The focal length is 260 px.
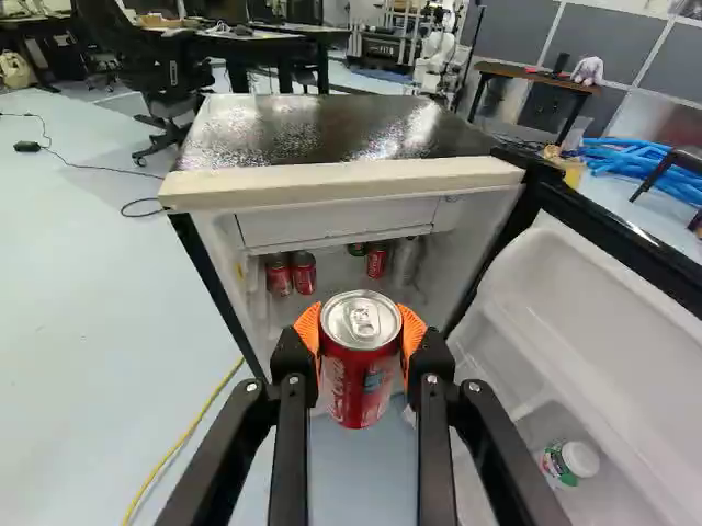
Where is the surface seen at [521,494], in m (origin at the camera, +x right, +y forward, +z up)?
(0.051, 0.082, -0.070)

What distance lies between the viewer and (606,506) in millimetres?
314

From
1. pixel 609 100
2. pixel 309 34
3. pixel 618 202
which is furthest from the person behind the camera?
pixel 609 100

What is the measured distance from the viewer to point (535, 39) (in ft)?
7.891

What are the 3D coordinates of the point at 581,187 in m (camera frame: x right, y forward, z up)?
(1.864, 2.187, 0.751)

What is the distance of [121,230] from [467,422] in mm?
1845

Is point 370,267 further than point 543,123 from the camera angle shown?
No

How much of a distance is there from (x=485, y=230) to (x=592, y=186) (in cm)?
260.6

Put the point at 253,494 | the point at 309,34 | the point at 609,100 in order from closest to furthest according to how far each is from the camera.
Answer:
the point at 253,494 → the point at 309,34 → the point at 609,100

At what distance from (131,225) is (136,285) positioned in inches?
19.83

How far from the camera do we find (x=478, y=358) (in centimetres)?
45.2

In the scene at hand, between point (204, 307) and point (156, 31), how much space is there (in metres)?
1.598

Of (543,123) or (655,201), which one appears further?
(543,123)

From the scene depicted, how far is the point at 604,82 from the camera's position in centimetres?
237.4

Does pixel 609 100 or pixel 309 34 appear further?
pixel 609 100

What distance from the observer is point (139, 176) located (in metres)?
1.758

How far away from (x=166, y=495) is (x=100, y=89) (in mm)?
4851

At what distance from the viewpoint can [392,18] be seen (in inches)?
177.50

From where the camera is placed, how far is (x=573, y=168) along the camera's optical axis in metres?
1.733

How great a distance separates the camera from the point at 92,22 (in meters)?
1.295

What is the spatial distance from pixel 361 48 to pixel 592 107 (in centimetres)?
397.5

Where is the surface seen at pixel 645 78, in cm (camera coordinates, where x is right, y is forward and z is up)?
(257.5, 222.9, 180.6)

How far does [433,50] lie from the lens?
2.365 meters
